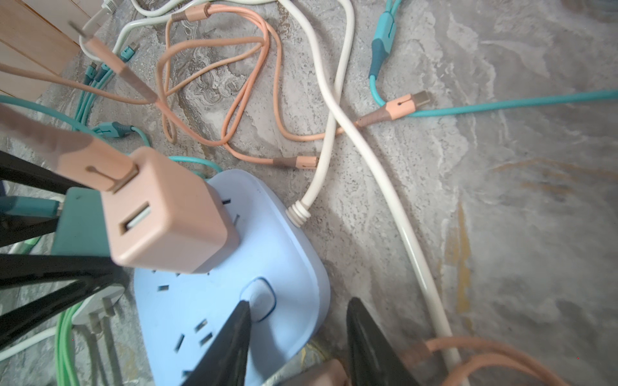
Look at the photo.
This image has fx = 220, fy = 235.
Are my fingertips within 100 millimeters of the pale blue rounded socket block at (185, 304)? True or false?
True.
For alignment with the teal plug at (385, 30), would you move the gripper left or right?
Right.
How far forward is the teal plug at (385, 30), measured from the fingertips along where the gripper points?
9.9 centimeters.
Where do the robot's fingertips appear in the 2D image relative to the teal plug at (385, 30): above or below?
Below.
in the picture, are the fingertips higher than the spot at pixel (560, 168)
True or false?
False.
